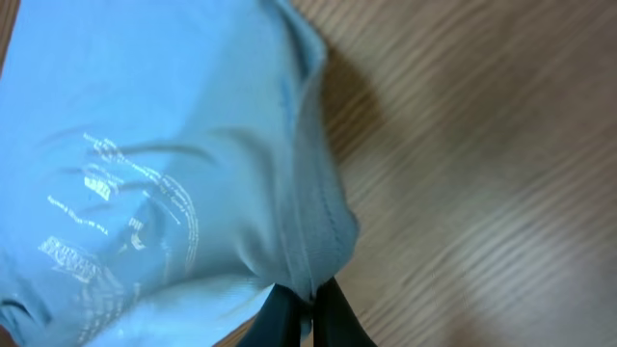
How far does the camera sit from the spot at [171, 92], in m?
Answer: 0.314 meters
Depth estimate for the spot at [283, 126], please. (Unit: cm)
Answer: 28.7 centimeters
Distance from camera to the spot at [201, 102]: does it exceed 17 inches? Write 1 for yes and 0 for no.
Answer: 0
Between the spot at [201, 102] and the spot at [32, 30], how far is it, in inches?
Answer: 8.2 inches
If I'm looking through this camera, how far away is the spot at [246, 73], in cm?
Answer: 28.9 centimeters
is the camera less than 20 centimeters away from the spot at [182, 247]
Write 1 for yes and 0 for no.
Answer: 0
